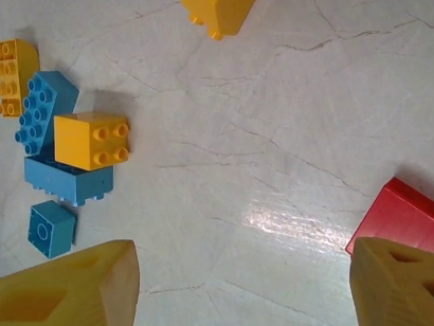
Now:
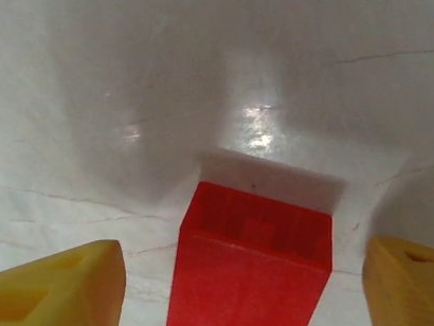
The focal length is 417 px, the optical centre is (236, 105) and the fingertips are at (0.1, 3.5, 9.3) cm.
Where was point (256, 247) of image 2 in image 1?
[419, 208]
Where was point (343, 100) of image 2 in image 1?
out of view
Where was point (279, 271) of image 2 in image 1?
[426, 224]
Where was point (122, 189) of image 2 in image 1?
[349, 170]
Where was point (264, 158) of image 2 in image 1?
[432, 173]
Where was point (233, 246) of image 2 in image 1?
[407, 202]
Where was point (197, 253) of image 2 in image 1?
[386, 202]
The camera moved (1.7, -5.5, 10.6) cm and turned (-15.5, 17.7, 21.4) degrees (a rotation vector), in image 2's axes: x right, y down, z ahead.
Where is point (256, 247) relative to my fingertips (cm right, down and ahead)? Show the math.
In image 1: (419, 208)
Lens distortion: small
Corrected for the turn = (419, 208) rotated by (15.5, -17.7, -21.4) degrees = (283, 47)
Shift in y = 47 − 247 = -200 px
Pixels from centre = 47 − 105 = -58 px
Depth = (focal length × move down − pixels from centre × move ahead) ÷ shift = (417 × (-5.5) − (-58) × 10.6) ÷ (-200) = (-2293.5 − (-614.8)) ÷ (-200) = -1678.7 ÷ (-200) = 8.4 cm
Right of the camera = (x − centre x) × depth ÷ focal length = (256 − 236) × 8.4 ÷ 417 = 0.4 cm
Down from the camera = (y − centre y) × depth ÷ focal length = (247 − 105) × 8.4 ÷ 417 = 2.9 cm
From the fingertips = (right, down, depth) − fingertips = (0.4, 2.9, 8.4) − (0.1, 3.5, 9.3) = (0.3, -0.6, -0.9) cm
Between the fingers? yes
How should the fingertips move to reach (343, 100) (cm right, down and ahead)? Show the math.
In image 1: out of view, so can't triangulate
Depth ≈ 8.0 cm
Right of the camera = (x − centre x) × depth ÷ focal length = (343 − 236) × 8.0 ÷ 417 = 2.1 cm
Down from the camera = (y − centre y) × depth ÷ focal length = (100 − 105) × 8.0 ÷ 417 = -0.1 cm
From the fingertips = (right, down, depth) − fingertips = (2.1, -0.1, 8.0) − (0.1, 3.5, 9.3) = (2.0, -3.6, -1.3) cm
Between the fingers? no
